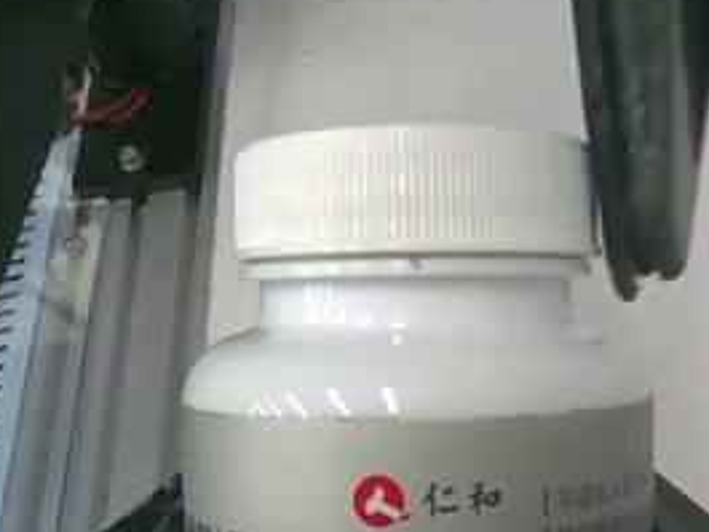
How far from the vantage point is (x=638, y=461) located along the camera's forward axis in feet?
0.325

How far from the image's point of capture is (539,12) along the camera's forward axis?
0.566 m

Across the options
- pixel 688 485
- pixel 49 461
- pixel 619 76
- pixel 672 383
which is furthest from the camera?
pixel 49 461

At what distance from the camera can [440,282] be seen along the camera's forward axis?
0.315ft

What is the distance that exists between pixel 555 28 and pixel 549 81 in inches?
1.59

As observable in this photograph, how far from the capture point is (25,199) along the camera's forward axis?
0.161 meters

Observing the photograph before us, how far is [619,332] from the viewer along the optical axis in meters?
0.430

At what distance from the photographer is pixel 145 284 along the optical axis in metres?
0.520

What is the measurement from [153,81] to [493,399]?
53.1 cm

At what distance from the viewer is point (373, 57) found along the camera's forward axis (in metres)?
0.577

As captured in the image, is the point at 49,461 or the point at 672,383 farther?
the point at 49,461

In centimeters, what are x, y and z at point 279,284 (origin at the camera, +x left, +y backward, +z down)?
(0.7, -10.2, 0.2)

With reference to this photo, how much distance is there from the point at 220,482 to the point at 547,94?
455 mm

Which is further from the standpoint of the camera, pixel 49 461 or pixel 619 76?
pixel 49 461

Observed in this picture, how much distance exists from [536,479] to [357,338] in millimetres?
20

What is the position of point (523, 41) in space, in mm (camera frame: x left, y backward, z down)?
(-90, -555, -118)

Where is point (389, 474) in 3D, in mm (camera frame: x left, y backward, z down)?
(-3, -88, 18)

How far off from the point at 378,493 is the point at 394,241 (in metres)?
0.022

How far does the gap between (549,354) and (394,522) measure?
0.82 inches

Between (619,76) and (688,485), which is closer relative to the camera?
(619,76)

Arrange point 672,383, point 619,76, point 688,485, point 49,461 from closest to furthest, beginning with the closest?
point 619,76, point 688,485, point 672,383, point 49,461

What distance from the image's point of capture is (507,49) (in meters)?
0.554

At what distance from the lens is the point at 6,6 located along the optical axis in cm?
16.3
